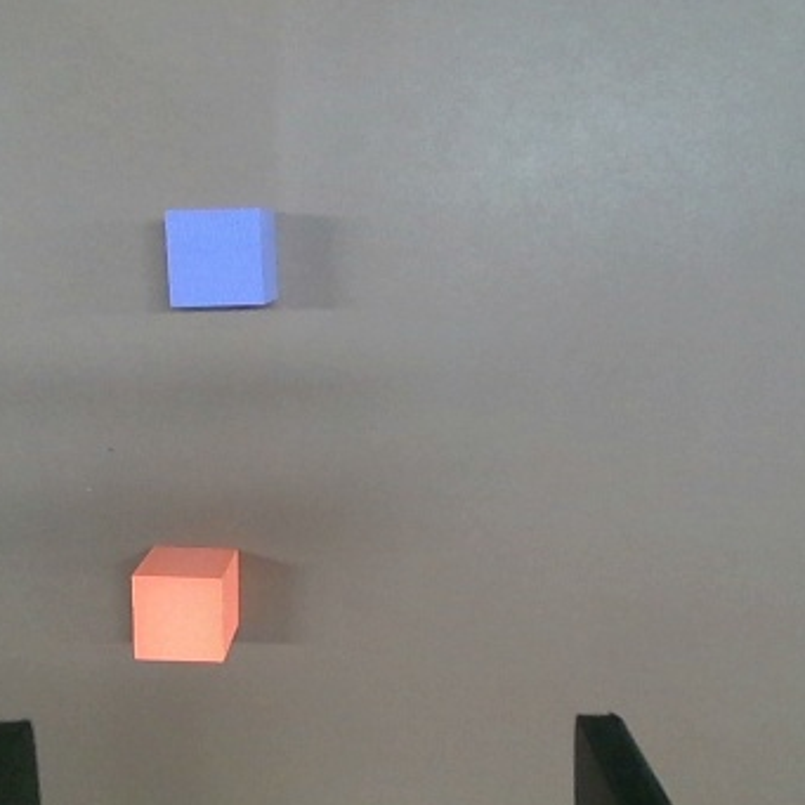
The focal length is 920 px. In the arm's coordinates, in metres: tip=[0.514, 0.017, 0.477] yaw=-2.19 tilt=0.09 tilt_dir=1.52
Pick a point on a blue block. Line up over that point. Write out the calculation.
Blue block: pixel (223, 249)
Going straight down, the gripper lands at: (396, 372)
Offset right in the image ≈ -0.105 m
Offset up in the image ≈ 0.086 m
Image right, in the arm's axes = (cos(yaw), sin(yaw)) = (cos(-2.19), sin(-2.19)) = (-0.580, -0.814)
Image up, in the arm's axes = (-sin(yaw), cos(yaw)) = (0.814, -0.580)
Move = offset right × image right + offset up × image up = -0.105 × (-0.580, -0.814) + 0.086 × (0.814, -0.580) = (0.131, 0.036) m
Goal = tip + move = (0.514, 0.017) + (0.131, 0.036) = (0.645, 0.053) m
Distance to move = √(0.131² + 0.036²) = 0.136 m
Lined up to begin with (within 0.02 m)? 0.136 ≥ 0.02, so no
